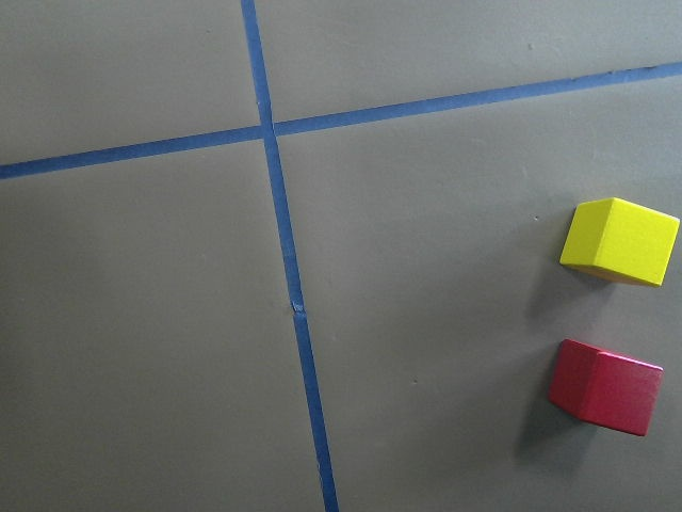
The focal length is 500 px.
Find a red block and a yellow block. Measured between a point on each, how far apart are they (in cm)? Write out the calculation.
Red block: pixel (607, 388), depth ≈ 32.9 cm
Yellow block: pixel (621, 240), depth ≈ 32.8 cm
Offset across the image ≈ 9.9 cm
Depth offset = 32.9 - 32.8 = 0.1 cm
Straight-line distance = √(offset across the image² + depth offset²) = √(9.9² + 0.1²) = 9.9 cm
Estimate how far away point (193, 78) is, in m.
0.361
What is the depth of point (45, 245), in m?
0.356
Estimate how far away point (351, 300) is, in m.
0.369
